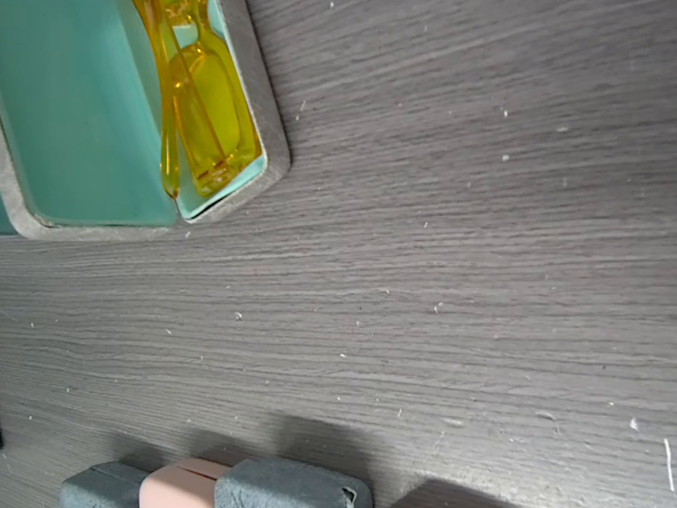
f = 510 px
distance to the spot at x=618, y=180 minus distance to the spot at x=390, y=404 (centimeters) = -6.5
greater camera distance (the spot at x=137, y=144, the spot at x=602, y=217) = spot at x=137, y=144
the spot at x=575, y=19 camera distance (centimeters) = 16.3
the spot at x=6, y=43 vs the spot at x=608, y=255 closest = spot at x=608, y=255
